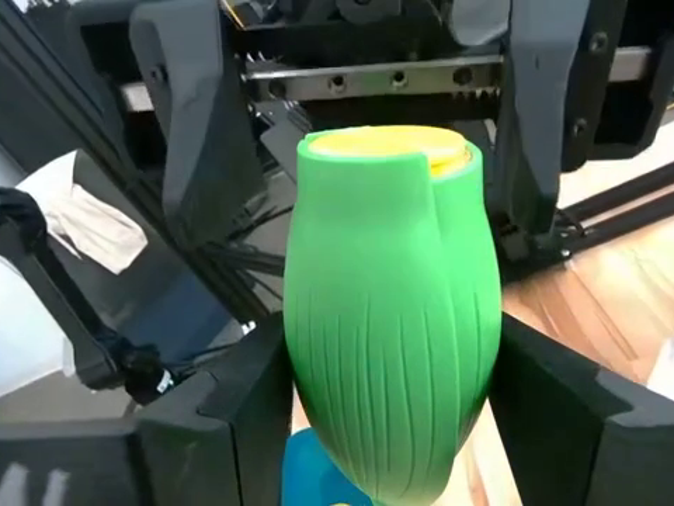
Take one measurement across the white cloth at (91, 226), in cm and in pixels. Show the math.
Physical size ≈ 44.0 cm
Edge pixels: (41, 168), (126, 266)
Size in the image = √((126 - 41)² + (266 - 168)²) = 130 px
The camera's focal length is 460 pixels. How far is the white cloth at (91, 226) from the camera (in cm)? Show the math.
Distance = focal length · physical size / size in the image = 460 · 44.0 / 130 = 155.7 cm
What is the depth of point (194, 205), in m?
0.102
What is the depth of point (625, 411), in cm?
6.1
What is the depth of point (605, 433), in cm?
6.1
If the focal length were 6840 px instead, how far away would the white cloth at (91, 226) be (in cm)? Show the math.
Distance = focal length · physical size / size in the image = 6840 · 44.0 / 130 = 2315.1 cm
